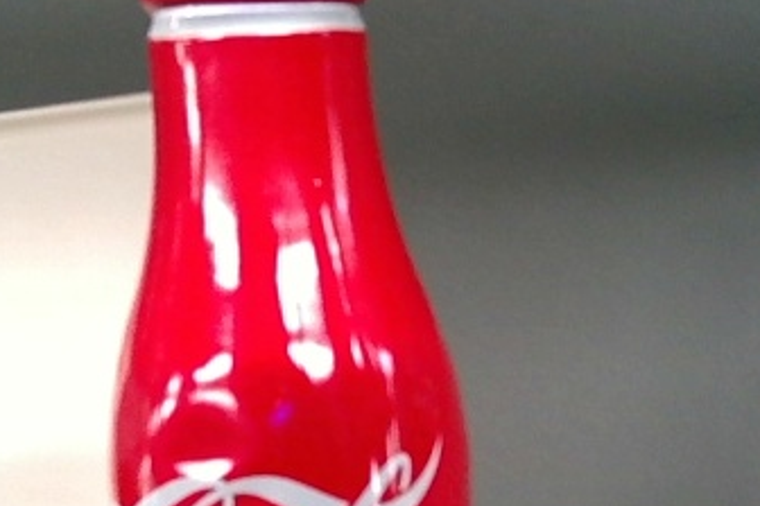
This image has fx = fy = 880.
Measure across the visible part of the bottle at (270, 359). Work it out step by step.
True size ≈ 4.0 cm
Endpoints: (123, 359), (448, 359)
Apparent size = 448 - 123 = 325 px
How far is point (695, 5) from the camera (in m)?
0.38
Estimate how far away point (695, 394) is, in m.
0.39
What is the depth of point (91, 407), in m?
0.42
